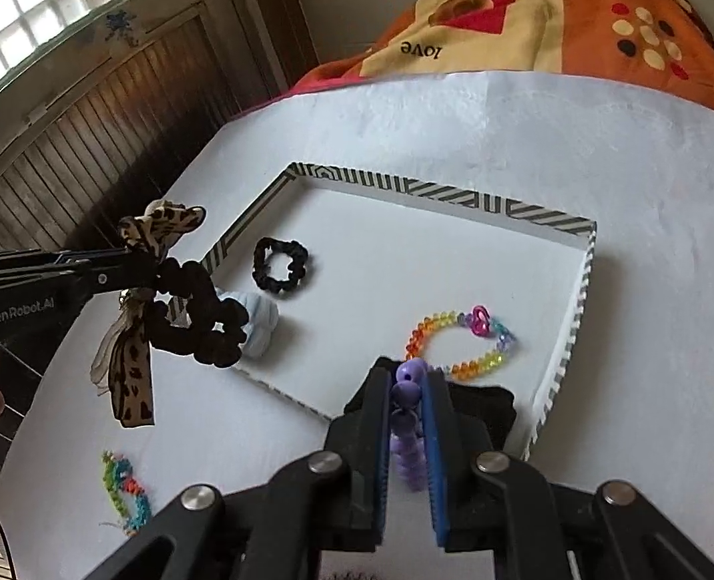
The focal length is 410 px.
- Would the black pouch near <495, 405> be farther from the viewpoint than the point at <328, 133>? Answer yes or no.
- no
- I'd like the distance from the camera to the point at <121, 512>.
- about 27.2 cm
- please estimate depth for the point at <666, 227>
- about 30.3 cm
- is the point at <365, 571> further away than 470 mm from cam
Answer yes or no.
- no
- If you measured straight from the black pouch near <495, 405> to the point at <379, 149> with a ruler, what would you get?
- about 31.6 cm
